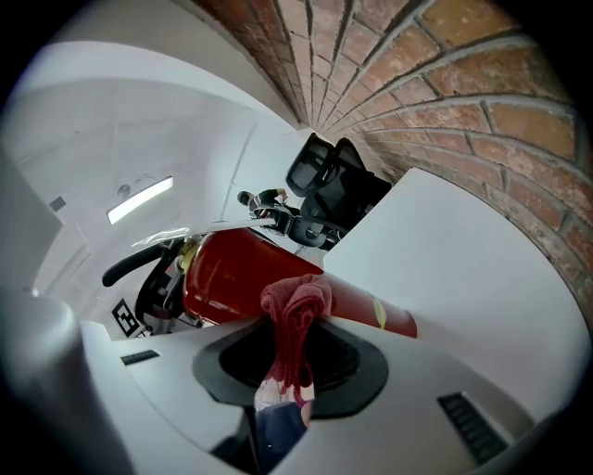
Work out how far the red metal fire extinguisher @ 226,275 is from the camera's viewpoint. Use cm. Approximately 11.5 centimetres
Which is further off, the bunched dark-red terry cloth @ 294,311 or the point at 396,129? The point at 396,129
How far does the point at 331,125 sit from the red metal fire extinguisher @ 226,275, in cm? Approximately 121.6 centimetres
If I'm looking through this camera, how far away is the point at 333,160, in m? Approximately 0.633 metres
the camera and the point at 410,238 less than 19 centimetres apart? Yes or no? No
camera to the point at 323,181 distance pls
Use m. Approximately 0.670 metres
